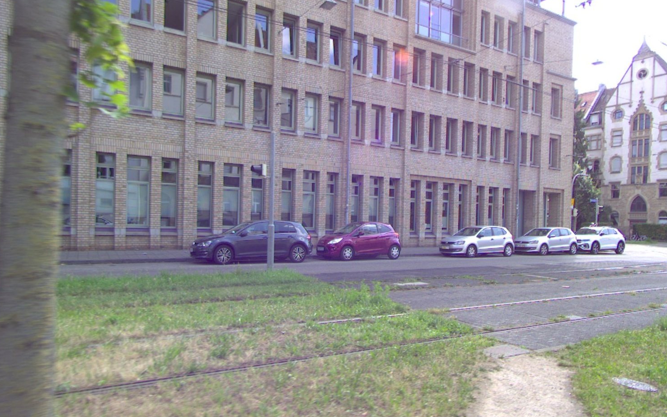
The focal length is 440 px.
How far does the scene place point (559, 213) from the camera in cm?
3064

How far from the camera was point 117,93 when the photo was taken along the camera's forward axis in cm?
192

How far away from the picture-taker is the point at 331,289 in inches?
324

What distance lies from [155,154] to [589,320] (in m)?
16.0

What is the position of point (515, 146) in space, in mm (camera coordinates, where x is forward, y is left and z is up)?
(28053, -11492, 3738)

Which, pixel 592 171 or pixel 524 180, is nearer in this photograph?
pixel 524 180

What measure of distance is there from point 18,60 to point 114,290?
711 centimetres

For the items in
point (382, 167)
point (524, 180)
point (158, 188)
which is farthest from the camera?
point (524, 180)

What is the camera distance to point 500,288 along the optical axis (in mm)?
9452

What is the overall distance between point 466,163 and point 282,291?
20.2m

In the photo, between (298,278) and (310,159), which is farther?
(310,159)

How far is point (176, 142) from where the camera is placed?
59.6 ft

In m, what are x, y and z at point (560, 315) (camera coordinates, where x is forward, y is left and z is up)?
(7.01, -3.63, -1.65)

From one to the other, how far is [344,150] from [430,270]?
10.4 metres

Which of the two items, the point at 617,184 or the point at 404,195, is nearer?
the point at 404,195

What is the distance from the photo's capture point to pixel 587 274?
12.6 m

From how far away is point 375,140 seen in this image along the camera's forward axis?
23040 millimetres

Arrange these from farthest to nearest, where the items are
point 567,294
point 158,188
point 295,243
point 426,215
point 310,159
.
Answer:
point 426,215, point 310,159, point 158,188, point 295,243, point 567,294

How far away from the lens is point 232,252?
14.6 m

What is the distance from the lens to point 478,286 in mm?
9823

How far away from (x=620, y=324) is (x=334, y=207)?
1635 cm

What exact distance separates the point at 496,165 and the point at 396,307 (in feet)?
74.5

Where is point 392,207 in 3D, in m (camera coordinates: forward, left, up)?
(24.02, -3.22, 0.07)
